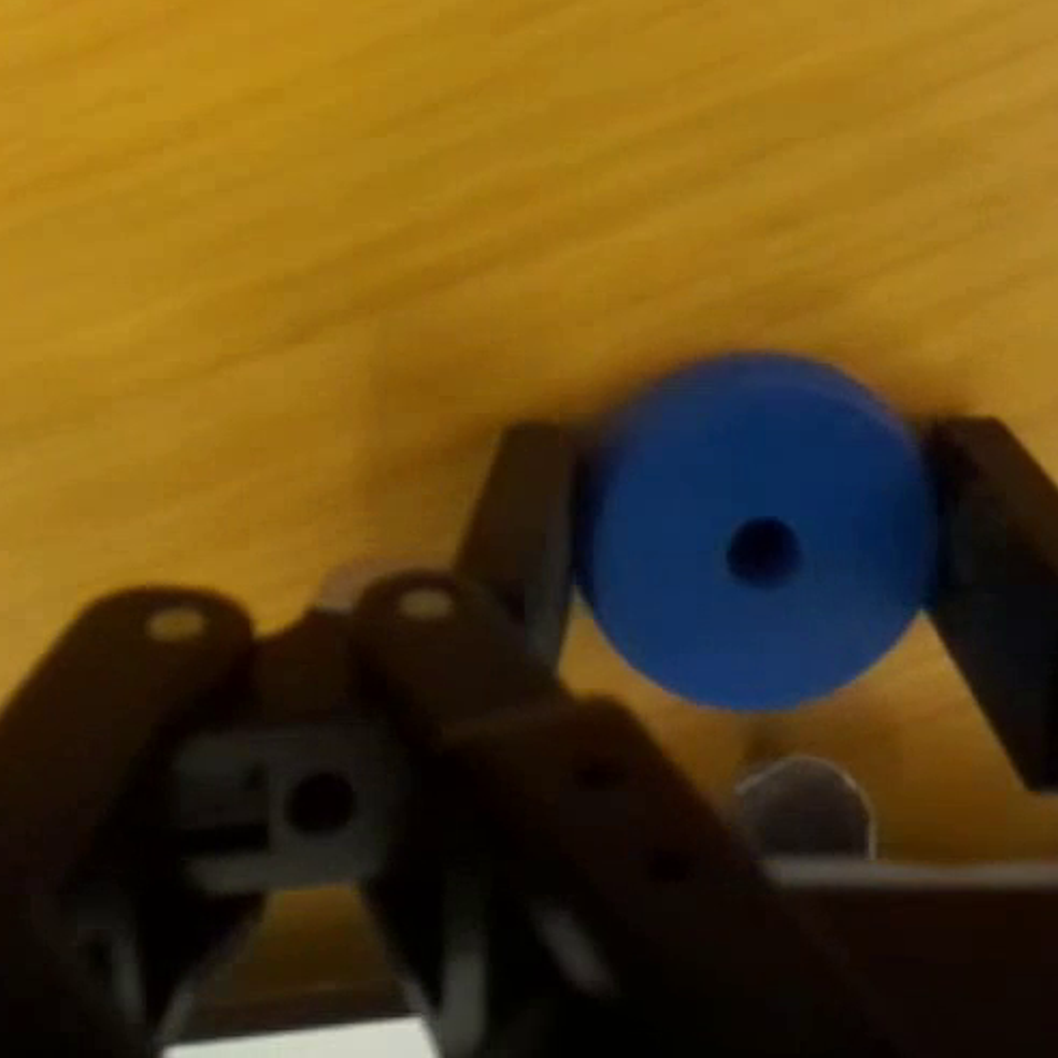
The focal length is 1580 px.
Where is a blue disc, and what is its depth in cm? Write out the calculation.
Position in the image: (727, 463)
Edge pixels: (756, 353), (756, 712)
Size in the image = 712 - 353 = 359 px
Physical size ≈ 3.7 cm
Depth = focal length * physical size / size in the image = 1580 * 3.7 / 359 = 16.3 cm
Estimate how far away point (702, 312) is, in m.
0.167
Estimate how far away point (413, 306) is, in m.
0.164
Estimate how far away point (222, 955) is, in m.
0.119
